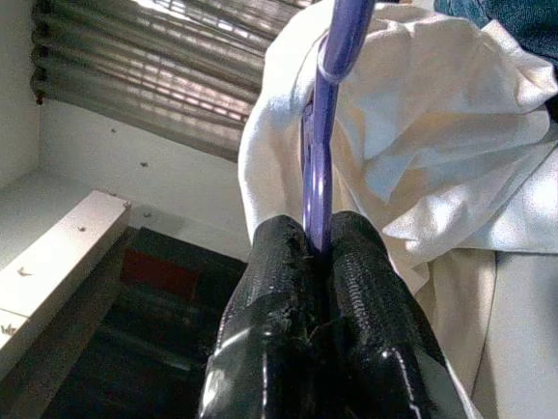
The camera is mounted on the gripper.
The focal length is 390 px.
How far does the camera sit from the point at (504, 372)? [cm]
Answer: 20.2cm.
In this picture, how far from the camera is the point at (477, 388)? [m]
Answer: 0.220m.
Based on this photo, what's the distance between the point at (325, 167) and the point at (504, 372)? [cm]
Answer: 18.4cm.
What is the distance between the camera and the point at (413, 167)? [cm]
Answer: 20.4cm.
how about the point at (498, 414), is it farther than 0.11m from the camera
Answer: Yes.
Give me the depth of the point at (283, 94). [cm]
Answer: 11.7cm.
